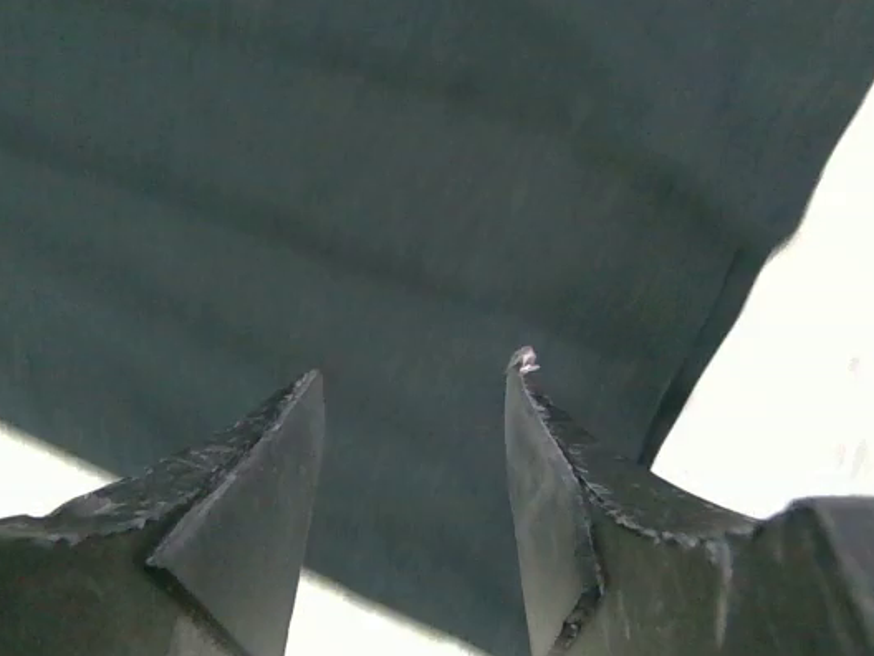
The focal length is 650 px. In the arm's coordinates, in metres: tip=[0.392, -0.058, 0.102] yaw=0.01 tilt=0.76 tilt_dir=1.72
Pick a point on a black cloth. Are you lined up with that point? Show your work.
Black cloth: pixel (214, 154)
Spot straight below the gripper: (455, 327)
Offset right in the image ≈ -0.089 m
Offset up in the image ≈ 0.063 m
Image right, in the arm's axes = (cos(yaw), sin(yaw)) = (cos(0.01), sin(0.01)) = (1.000, 0.010)
Image up, in the arm's axes = (-sin(yaw), cos(yaw)) = (-0.010, 1.000)
Move = offset right × image right + offset up × image up = -0.089 × (1.000, 0.010) + 0.063 × (-0.010, 1.000) = (-0.090, 0.062) m
Goal = tip + move = (0.392, -0.058) + (-0.090, 0.062) = (0.302, 0.004) m
Length of the move = √((-0.090)² + 0.062²) = 0.109 m
Lined up (within 0.02 m)? 0.109 ≥ 0.02, so no
